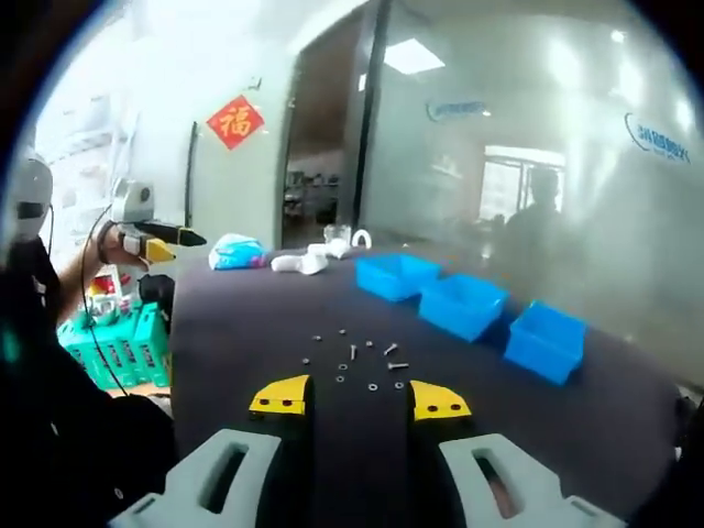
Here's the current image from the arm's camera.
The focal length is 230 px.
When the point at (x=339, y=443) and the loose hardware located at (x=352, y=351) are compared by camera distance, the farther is the loose hardware located at (x=352, y=351).
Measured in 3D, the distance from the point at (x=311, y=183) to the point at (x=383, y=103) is 812mm.
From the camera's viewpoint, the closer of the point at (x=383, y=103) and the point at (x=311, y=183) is the point at (x=383, y=103).
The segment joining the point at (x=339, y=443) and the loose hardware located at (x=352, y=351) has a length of 132mm.
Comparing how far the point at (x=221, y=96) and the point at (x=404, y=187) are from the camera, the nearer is the point at (x=404, y=187).
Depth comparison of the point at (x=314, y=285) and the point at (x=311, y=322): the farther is the point at (x=314, y=285).
